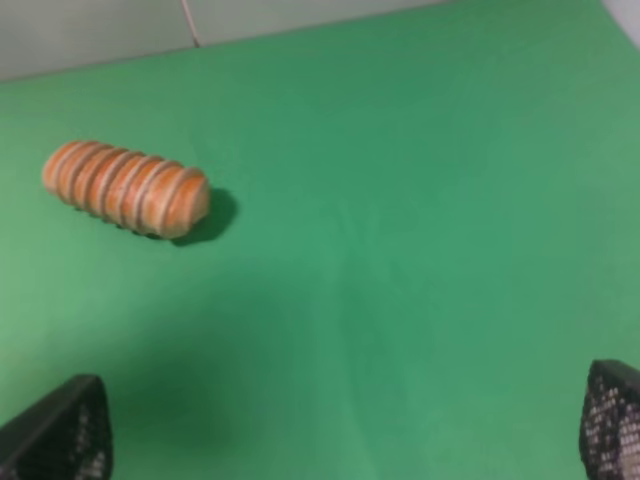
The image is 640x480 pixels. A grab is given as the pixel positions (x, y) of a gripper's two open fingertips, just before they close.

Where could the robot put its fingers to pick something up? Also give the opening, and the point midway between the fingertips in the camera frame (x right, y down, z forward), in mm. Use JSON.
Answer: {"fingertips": [[114, 235], [211, 177]], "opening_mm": 87, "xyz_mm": [-119, -30, 469]}

